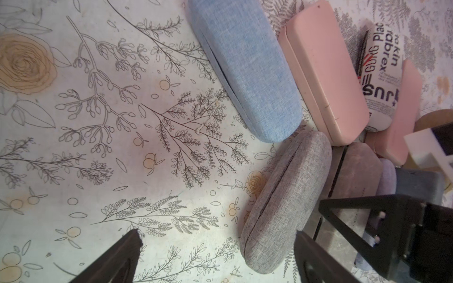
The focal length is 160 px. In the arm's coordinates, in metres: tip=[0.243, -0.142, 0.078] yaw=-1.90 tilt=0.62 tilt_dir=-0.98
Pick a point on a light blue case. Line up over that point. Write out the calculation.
Light blue case: pixel (235, 34)
Spot straight below the gripper: (193, 200)
Error right in the image: about 0.028 m
Error up in the image: about 0.143 m
Image right, in the arm's axes = (cos(yaw), sin(yaw)) = (cos(-1.90), sin(-1.90)) = (-0.323, -0.946)
Image up, in the arm's axes = (-sin(yaw), cos(yaw)) = (0.946, -0.323)
Move = error right * image right + error up * image up = 0.028 * (-0.323, -0.946) + 0.143 * (0.946, -0.323) = (0.126, -0.073) m
New position = tip + move = (0.243, -0.142) + (0.126, -0.073) = (0.369, -0.215) m
Length of the move = sqrt(0.126^2 + (-0.073)^2) = 0.146 m
Lined up before moving (within 0.02 m)? 0.146 >= 0.02, so no
